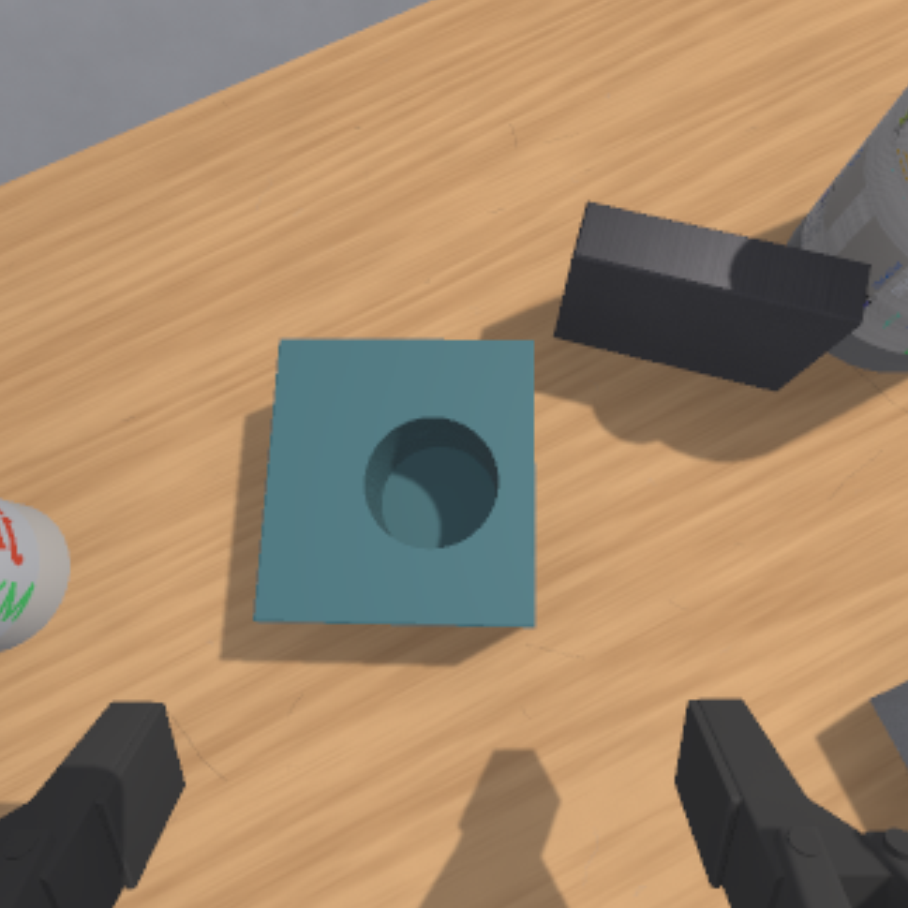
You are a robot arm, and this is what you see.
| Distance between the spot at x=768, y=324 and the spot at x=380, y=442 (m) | 0.11 |
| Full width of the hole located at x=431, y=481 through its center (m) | 0.04 |
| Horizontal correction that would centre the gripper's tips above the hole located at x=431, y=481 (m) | 0.06 |
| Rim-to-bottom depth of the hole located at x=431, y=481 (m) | 0.03 |
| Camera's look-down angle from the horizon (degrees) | 75 |
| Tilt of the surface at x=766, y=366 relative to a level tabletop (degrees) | 90 |
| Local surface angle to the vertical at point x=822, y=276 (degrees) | 90 |
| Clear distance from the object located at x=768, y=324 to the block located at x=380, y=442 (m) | 0.02 |
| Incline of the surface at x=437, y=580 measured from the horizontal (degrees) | 0 |
